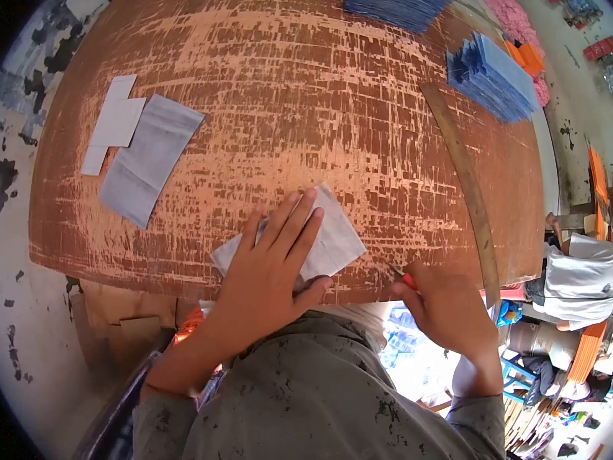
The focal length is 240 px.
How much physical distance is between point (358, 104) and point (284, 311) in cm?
29.4

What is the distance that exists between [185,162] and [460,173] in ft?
1.355

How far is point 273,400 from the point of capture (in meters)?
0.244

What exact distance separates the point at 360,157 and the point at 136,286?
0.358m

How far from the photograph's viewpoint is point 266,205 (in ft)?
0.926

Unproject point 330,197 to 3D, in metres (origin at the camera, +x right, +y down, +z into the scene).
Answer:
(0.030, -0.040, 0.293)

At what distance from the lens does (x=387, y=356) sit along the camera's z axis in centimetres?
121.1

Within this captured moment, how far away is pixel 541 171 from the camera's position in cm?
37.3

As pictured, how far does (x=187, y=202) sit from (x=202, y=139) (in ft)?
0.270

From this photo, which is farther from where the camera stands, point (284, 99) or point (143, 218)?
point (284, 99)

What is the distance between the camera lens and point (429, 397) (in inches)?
49.08

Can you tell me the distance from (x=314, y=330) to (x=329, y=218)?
21.3 cm

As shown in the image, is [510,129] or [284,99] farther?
[510,129]

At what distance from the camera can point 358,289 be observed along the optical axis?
0.988 ft

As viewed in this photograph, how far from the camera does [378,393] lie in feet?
0.800

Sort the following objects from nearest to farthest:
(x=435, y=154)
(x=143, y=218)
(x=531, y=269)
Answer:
1. (x=143, y=218)
2. (x=435, y=154)
3. (x=531, y=269)

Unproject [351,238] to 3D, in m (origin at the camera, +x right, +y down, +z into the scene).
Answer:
(0.057, 0.010, 0.297)

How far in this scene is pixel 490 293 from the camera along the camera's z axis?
0.337 meters

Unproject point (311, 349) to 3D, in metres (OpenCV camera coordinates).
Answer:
(0.005, 0.188, 0.337)

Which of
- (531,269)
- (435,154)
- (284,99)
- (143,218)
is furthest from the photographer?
(531,269)

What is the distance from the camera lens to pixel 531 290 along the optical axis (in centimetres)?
68.9

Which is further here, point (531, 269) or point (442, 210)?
point (531, 269)

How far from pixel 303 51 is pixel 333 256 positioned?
1.013 feet
